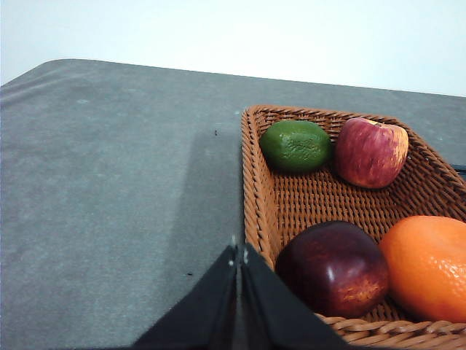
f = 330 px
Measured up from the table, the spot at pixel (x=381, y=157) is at 2.4 inches.
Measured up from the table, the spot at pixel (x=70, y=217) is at 0.0 inches.
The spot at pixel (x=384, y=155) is 2.5 inches above the table.
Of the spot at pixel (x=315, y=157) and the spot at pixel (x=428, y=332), the spot at pixel (x=428, y=332) is higher.
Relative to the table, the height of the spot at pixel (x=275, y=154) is 1.7 inches.
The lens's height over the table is 8.3 inches.
